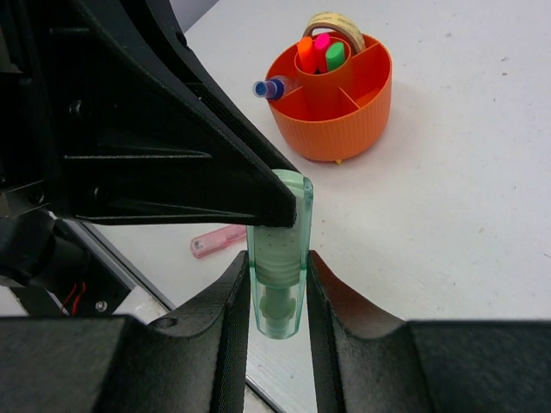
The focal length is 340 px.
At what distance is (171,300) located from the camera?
1.345 feet

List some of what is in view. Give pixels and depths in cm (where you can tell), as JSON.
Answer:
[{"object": "blue-ended highlighter", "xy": [271, 88], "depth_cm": 36.5}, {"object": "beige tape ring", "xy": [337, 26]}]

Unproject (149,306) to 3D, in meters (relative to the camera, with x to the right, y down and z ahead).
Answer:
(-0.160, 0.114, 0.406)

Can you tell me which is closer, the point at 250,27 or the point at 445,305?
the point at 445,305

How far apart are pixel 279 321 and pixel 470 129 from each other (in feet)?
1.252

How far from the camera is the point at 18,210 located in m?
0.112

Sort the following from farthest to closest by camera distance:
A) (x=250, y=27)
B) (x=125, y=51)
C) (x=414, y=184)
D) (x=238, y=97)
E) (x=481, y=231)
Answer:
(x=250, y=27) > (x=238, y=97) > (x=414, y=184) > (x=481, y=231) > (x=125, y=51)

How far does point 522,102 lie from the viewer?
415 mm

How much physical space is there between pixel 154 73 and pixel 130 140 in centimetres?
2.5

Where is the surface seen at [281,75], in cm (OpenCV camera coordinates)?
(-0.2, -17.3, 42.8)

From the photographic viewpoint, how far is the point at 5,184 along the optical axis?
10.7 centimetres

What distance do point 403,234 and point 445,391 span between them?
367mm

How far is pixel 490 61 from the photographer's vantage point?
456 millimetres

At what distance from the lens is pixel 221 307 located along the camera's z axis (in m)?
0.085

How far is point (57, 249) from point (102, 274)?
6.1 centimetres

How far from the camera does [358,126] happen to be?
1.217 ft

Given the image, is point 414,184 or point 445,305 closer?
point 445,305

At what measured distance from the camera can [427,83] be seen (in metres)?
0.466
